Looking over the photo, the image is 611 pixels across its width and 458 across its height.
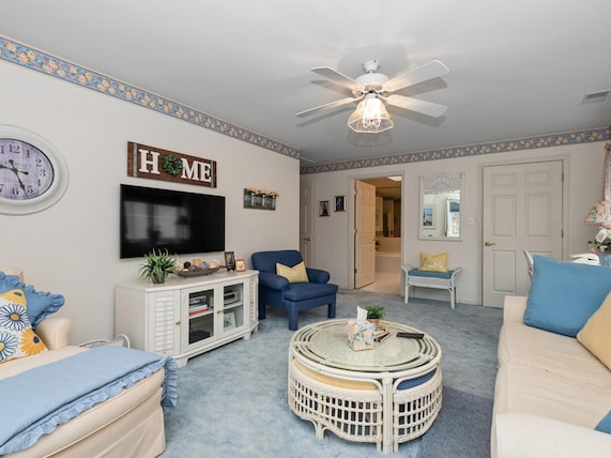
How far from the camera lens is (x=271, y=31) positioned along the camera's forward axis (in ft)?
6.79

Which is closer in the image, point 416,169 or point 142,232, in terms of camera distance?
point 142,232

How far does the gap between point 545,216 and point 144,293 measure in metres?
4.92

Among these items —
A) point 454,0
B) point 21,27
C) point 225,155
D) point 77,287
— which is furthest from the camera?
point 225,155

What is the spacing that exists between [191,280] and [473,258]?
4.00 metres

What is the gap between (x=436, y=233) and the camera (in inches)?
200

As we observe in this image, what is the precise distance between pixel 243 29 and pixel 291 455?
2.45 m

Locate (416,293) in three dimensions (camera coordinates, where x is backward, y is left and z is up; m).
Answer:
(-5.26, -1.84, -1.06)

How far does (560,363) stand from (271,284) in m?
2.67

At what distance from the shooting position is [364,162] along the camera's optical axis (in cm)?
571

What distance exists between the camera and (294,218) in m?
5.01

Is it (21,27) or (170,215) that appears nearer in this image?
(21,27)

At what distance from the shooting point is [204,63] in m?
2.50

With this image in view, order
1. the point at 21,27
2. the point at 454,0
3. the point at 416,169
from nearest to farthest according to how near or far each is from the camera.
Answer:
the point at 454,0
the point at 21,27
the point at 416,169

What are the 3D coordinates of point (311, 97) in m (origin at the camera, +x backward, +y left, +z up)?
(-3.05, -0.06, 1.24)

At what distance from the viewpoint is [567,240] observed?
4.19 metres

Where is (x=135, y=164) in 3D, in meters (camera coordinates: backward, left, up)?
(-2.96, 1.52, 0.58)

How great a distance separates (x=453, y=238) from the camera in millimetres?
4925

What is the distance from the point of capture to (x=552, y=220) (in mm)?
4277

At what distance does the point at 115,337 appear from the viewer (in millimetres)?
2814

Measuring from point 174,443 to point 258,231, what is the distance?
2.82m

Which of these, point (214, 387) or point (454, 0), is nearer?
point (454, 0)

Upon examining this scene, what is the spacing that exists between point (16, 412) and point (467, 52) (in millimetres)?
3052
